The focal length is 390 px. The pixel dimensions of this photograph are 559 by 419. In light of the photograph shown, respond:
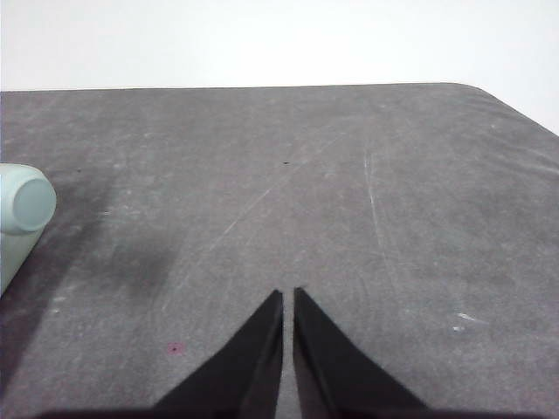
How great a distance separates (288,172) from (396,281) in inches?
7.26

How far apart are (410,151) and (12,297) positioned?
0.422 m

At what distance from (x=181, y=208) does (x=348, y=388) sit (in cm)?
32.1

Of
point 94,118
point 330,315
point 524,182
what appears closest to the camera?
point 330,315

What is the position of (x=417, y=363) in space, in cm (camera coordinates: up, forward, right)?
(-9.4, 24.0, 7.9)

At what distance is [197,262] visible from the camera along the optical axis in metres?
0.310

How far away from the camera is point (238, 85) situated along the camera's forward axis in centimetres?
67.8

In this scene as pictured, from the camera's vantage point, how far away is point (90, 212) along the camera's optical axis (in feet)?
1.185

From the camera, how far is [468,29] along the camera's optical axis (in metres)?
0.661

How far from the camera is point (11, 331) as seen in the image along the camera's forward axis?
252mm

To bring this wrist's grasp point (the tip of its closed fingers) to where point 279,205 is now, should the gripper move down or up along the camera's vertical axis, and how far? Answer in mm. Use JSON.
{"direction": "up", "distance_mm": 32}

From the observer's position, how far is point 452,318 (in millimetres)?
269

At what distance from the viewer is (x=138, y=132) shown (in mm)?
513

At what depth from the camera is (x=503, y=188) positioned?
41.5 centimetres

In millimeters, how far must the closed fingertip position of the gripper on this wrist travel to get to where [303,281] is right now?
174

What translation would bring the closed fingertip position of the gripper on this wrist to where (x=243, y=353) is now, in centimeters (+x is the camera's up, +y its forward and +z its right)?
(-0.1, -4.0, -1.0)

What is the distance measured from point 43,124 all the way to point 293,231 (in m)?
0.401

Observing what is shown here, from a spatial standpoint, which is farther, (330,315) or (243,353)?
(330,315)

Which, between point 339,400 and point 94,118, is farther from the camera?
point 94,118

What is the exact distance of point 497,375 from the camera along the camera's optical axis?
234mm

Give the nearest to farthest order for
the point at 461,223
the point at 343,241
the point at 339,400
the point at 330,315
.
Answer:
the point at 339,400, the point at 330,315, the point at 343,241, the point at 461,223

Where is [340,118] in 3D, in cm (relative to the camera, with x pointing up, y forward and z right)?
(13.1, 57.2, 7.8)

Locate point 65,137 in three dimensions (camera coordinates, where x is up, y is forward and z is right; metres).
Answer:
(0.089, 0.495, -0.275)

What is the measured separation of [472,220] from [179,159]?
31.5cm

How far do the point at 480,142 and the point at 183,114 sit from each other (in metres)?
0.405

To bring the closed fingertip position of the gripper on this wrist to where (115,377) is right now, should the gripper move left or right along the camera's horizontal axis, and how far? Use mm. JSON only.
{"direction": "left", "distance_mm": 99}
